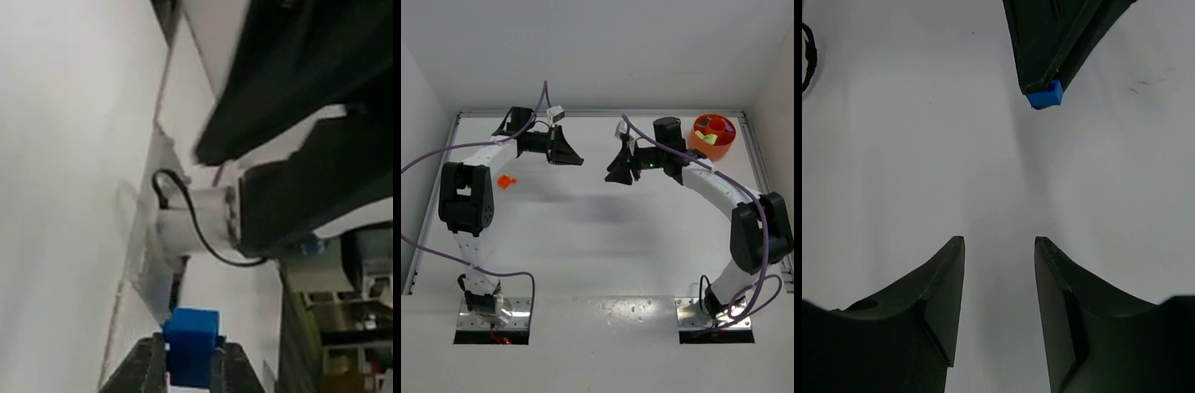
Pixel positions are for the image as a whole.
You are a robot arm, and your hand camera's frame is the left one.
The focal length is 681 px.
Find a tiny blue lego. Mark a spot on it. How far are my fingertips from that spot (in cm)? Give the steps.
Where the fingertips would meet: at (190, 355), depth ≈ 14.9 cm
Tiny blue lego: at (193, 345), depth ≈ 14.0 cm
Forward = object depth − fingertip depth = 14.0 − 14.9 = -0.9 cm
Right of the fingertips ≈ 0.1 cm
Down from the fingertips ≈ -0.3 cm
Distance = √(forward² + right² + down²) = √((-0.9)² + 0.1² + (-0.3)²) = 1.0 cm
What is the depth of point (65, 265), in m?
0.509
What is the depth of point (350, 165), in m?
0.237
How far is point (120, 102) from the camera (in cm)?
63.9
